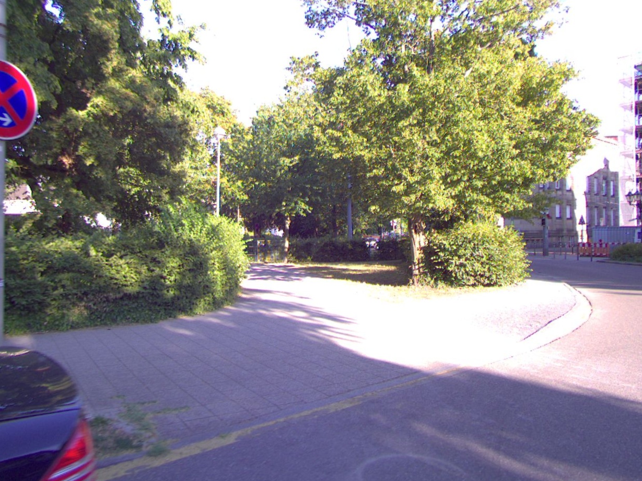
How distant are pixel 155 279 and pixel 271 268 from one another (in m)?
12.4

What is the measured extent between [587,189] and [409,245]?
7128 centimetres

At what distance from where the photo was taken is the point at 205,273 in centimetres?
1031

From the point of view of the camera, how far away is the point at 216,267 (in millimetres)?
9989

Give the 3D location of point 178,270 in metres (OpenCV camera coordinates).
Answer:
(-2.71, 0.56, 9.68)

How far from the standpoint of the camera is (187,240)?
10.0 m

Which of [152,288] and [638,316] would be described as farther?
[638,316]

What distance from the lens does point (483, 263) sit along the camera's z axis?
1408 centimetres

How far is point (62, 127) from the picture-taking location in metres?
10.4

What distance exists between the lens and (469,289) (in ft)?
44.7

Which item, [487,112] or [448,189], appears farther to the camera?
[487,112]

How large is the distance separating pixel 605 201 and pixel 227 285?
8295cm

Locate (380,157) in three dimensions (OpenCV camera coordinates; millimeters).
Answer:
(1415, -1955, 12938)

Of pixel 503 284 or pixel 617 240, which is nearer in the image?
pixel 503 284

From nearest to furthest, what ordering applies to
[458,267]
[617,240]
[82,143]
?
[82,143]
[458,267]
[617,240]

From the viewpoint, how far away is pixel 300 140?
26679mm

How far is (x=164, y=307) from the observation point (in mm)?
9309

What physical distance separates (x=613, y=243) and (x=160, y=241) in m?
38.7

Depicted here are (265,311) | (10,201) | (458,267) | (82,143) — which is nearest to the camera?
(82,143)

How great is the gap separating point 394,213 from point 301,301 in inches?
137

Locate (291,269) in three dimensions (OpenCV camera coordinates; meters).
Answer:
(-1.21, 1.15, 20.86)

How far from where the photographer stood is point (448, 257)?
557 inches

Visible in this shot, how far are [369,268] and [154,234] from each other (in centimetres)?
1274
